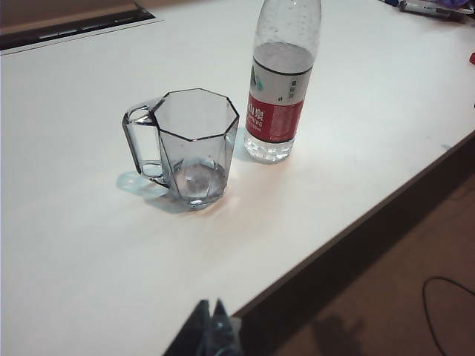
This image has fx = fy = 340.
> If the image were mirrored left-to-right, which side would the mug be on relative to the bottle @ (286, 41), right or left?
right
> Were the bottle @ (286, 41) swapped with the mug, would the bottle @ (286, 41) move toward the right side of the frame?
no
